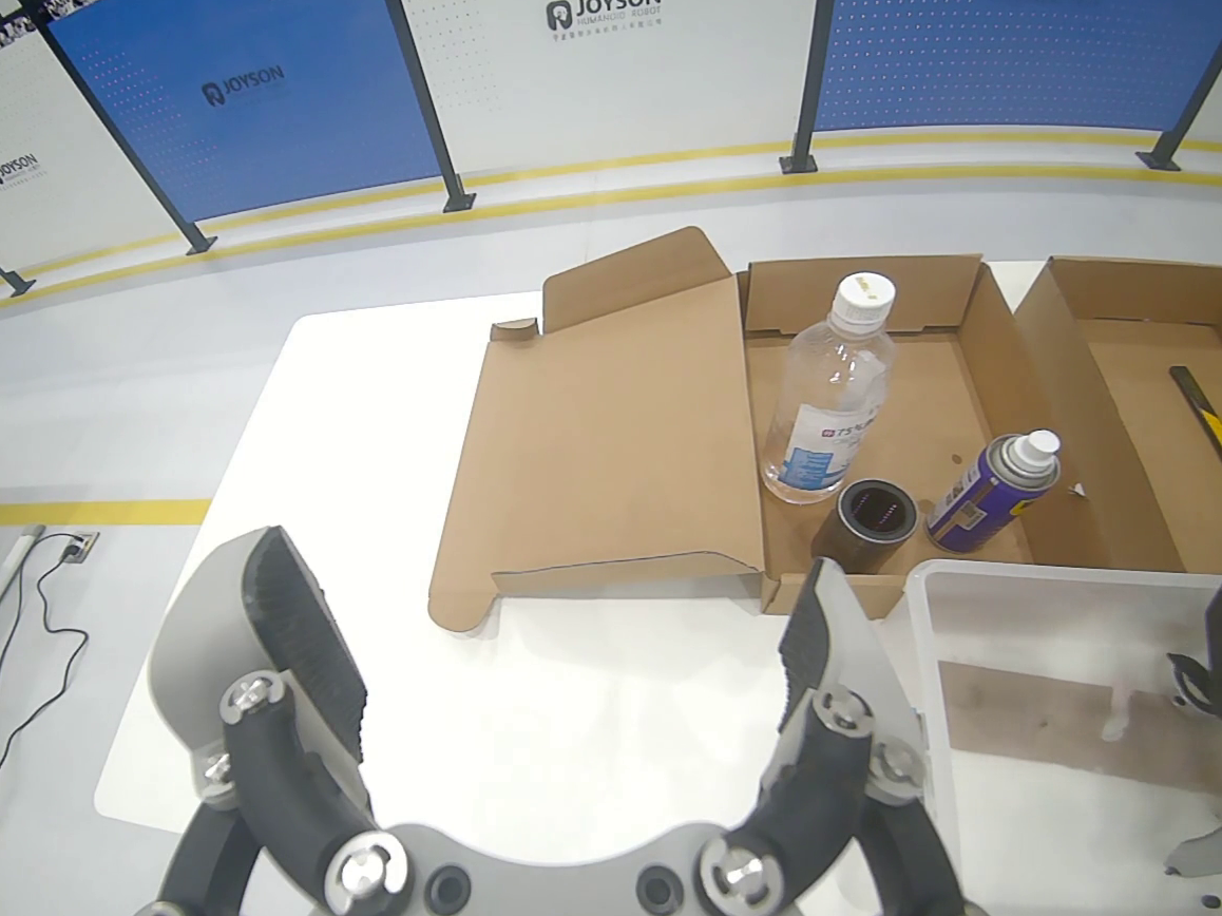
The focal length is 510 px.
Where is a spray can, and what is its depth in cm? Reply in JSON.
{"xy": [1020, 466], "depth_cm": 29.4}
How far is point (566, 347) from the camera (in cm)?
52.6
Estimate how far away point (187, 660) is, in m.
0.089
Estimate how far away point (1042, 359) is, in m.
0.425
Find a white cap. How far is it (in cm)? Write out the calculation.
Pixel: (865, 297)
Edges: (853, 332), (872, 273)
Apparent size = √((872 - 853)² + (332 - 273)²) = 62 px
Actual size ≈ 3.3 cm
Distance from the camera = focal length · actual size / apparent size = 510 · 3.3 / 62 = 27.1 cm
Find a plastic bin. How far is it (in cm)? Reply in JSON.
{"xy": [1057, 850], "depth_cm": 28.1}
